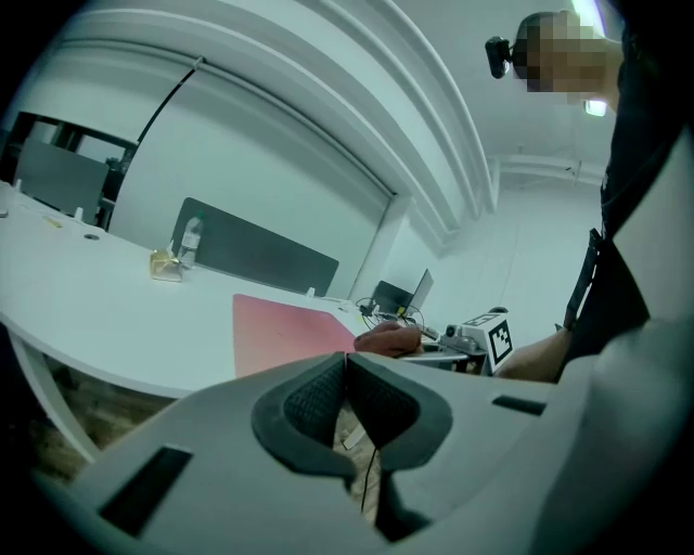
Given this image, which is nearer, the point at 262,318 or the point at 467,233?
the point at 262,318

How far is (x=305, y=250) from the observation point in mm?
802

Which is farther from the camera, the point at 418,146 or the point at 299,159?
the point at 418,146

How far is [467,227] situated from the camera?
70.90 inches

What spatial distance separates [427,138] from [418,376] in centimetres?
170.0

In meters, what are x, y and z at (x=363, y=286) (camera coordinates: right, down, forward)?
(0.140, 0.098, 1.380)

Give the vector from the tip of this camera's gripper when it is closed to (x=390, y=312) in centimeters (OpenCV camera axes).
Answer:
(38.0, 28.2, 130.2)

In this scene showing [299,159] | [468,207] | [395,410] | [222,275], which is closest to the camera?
[395,410]

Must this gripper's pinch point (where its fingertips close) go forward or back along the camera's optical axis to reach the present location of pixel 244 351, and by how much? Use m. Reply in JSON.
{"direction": "forward", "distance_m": 0.174}

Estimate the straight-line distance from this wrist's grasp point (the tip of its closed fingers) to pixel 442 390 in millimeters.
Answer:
65

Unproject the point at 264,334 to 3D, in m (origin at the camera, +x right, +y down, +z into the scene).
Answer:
(-0.211, 0.151, 0.376)

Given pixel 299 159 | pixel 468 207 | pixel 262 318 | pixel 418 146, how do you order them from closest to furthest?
pixel 262 318 → pixel 299 159 → pixel 418 146 → pixel 468 207

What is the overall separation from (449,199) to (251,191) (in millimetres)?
1843

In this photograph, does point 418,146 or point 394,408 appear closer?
point 394,408

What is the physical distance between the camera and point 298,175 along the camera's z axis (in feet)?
3.029

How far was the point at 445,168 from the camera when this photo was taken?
4.339 feet

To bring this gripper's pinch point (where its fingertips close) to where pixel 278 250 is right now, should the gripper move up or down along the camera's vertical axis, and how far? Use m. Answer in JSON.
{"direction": "up", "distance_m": 0.167}

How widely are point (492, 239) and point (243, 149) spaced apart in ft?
8.220

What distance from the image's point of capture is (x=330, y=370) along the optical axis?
84 mm

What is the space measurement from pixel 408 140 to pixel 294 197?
94.6 cm

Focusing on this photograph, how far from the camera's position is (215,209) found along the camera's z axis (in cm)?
51.4

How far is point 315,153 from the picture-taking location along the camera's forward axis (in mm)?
933

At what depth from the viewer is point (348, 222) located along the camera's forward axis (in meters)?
1.240

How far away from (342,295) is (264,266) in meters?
0.805

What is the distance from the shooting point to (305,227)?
1.052 meters

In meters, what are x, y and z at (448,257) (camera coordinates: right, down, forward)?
(1.294, -0.228, 1.897)

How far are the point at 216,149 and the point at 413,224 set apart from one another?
1.570 metres
